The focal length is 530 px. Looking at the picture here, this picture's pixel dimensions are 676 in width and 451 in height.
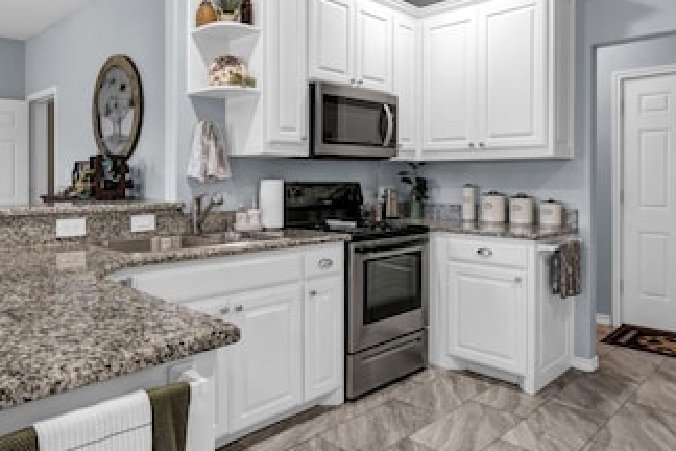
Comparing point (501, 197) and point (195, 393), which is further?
point (501, 197)

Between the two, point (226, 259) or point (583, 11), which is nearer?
point (226, 259)

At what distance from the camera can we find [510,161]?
368cm

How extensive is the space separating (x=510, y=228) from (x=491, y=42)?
1152 mm

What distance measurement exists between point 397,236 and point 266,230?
74 centimetres

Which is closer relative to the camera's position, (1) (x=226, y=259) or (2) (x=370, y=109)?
(1) (x=226, y=259)

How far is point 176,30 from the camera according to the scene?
272 centimetres

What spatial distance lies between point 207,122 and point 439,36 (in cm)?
173

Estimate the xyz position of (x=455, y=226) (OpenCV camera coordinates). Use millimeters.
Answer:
(726, -11, 3380)

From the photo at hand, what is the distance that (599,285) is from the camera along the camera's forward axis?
14.5 ft

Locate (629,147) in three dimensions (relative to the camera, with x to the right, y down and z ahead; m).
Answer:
(2.23, -0.62, 4.18)

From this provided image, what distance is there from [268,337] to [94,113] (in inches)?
105

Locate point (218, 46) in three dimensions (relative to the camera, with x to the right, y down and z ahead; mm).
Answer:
(-653, -972, 2774)

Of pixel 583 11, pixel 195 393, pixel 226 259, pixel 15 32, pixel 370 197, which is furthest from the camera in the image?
pixel 15 32

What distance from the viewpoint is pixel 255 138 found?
280 centimetres

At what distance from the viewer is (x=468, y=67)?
134 inches

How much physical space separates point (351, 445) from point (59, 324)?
1.69 metres

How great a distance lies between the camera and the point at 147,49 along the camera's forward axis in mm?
3628

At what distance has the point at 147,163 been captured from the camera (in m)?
3.61

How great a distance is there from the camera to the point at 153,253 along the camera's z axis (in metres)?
2.05

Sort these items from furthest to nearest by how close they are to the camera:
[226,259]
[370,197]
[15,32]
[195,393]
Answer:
[15,32] > [370,197] > [226,259] > [195,393]

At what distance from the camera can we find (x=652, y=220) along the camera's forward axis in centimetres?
416

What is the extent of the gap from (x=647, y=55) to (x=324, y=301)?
10.4ft
